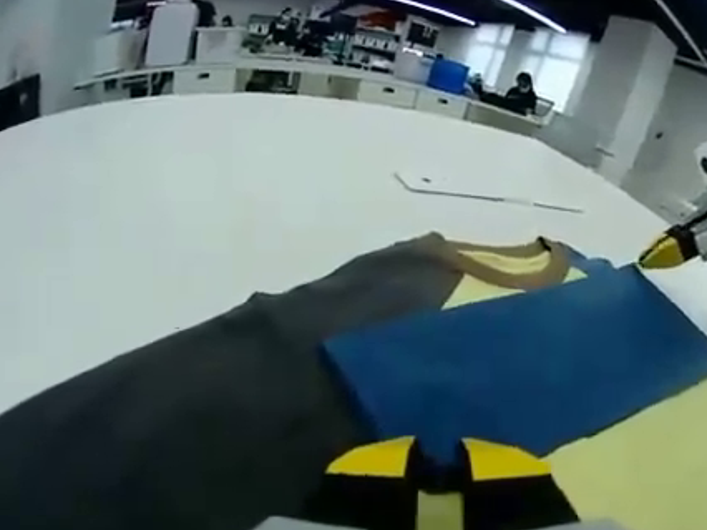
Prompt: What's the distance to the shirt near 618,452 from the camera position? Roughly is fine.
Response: 11 cm.

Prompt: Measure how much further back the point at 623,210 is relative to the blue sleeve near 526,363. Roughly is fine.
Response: 36 cm.

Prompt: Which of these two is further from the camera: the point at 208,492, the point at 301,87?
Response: The point at 301,87.

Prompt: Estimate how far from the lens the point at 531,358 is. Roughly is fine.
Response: 16 cm.

